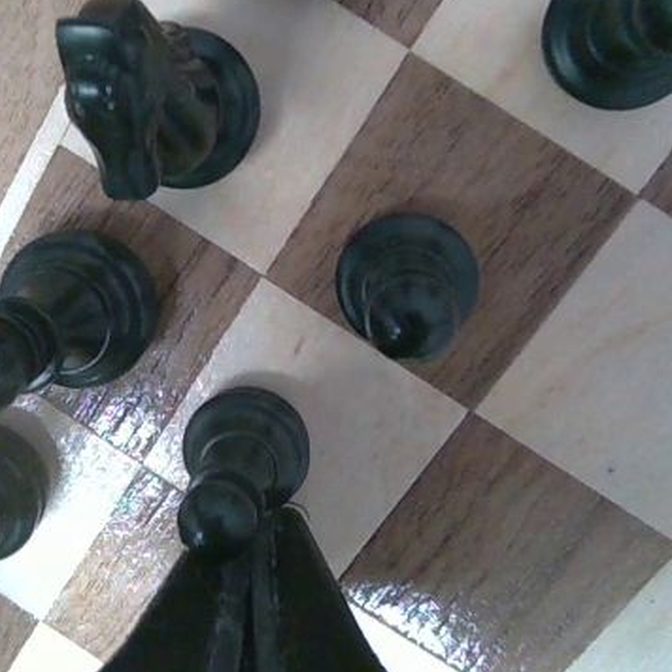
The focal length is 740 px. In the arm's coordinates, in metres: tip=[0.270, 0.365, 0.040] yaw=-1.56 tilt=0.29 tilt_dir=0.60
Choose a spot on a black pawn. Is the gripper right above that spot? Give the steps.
Black pawn: at (637, 16)
Going straight down, the gripper lands at: (260, 544)
Offset right in the picture ≈ 0.035 m
Offset up in the picture ≈ 0.063 m
Picture right, in the arm's axes = (cos(yaw), sin(yaw)) = (cos(-1.56), sin(-1.56)) = (0.011, -1.000)
Picture up, in the arm's axes = (-sin(yaw), cos(yaw)) = (1.000, 0.011)
Move = offset right × picture right + offset up × picture up = 0.035 × (0.011, -1.000) + 0.063 × (1.000, 0.011) = (0.063, -0.034) m
Target = tip + move = (0.270, 0.365) + (0.063, -0.034) = (0.333, 0.331) m
Distance to move = √(0.063² + (-0.034)²) = 0.072 m
Lined up (within 0.02 m)? 0.072 ≥ 0.02, so no
